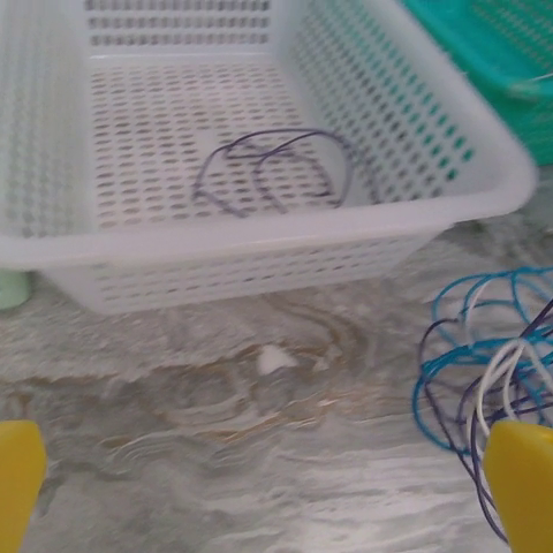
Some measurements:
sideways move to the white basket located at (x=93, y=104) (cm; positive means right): -14
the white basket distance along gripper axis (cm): 32
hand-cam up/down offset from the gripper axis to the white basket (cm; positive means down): -4
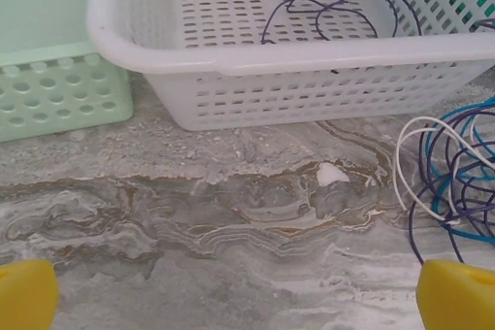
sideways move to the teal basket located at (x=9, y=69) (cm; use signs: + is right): -12
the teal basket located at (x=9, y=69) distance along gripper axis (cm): 13
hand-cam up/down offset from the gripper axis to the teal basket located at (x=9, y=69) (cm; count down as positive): -2
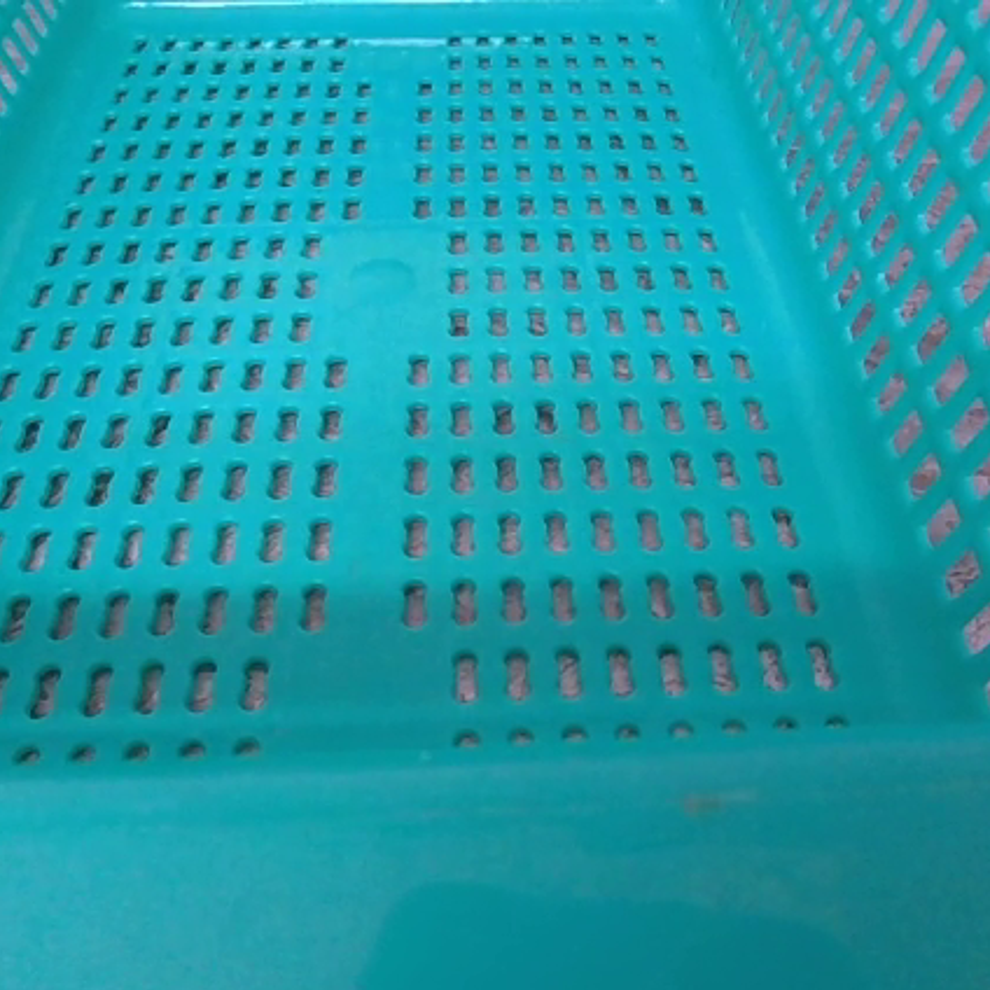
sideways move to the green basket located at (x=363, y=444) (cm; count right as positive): -4
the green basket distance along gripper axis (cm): 15
